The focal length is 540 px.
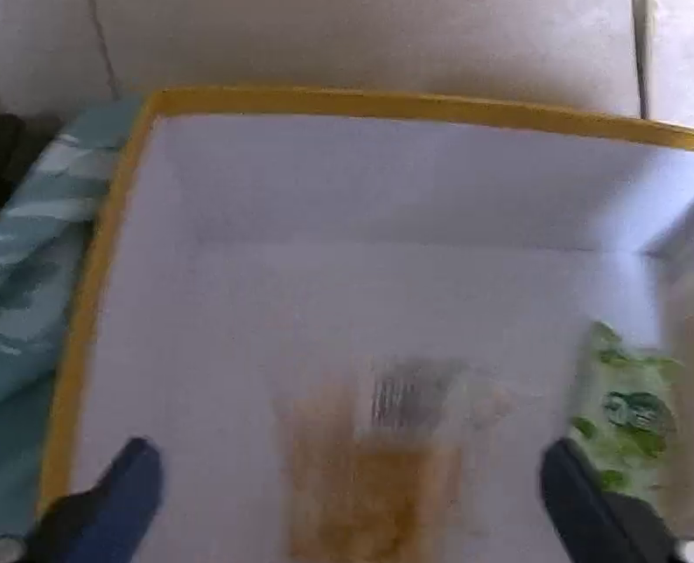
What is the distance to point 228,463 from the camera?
0.25 metres

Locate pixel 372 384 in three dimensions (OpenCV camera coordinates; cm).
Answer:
(1.3, 5.3, 27.3)

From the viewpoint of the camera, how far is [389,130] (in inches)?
9.62

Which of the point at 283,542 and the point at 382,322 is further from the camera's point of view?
the point at 382,322

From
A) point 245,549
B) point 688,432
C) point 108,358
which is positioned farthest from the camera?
point 688,432

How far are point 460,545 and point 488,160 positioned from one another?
0.621 feet

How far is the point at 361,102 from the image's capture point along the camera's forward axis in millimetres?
231

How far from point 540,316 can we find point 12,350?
0.29 m

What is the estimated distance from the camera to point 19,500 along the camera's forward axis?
0.22 meters

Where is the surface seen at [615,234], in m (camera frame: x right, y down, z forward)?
(0.168, -0.030, 0.308)

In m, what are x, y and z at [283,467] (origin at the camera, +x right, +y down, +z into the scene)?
(-0.030, 0.090, 0.248)

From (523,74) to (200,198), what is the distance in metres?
0.20

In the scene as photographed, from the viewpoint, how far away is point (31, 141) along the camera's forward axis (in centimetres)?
23.7

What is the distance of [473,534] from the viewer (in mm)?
232

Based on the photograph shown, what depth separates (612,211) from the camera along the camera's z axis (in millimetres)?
289

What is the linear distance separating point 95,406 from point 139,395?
0.04m

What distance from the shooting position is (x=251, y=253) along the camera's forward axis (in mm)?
314

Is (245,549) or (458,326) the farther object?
(458,326)

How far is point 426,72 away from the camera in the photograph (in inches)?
11.22

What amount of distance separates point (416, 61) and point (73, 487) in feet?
0.85

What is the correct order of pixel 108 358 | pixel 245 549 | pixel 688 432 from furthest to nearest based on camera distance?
pixel 688 432
pixel 245 549
pixel 108 358

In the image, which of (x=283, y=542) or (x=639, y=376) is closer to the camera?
(x=283, y=542)

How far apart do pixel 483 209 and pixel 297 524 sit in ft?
0.63
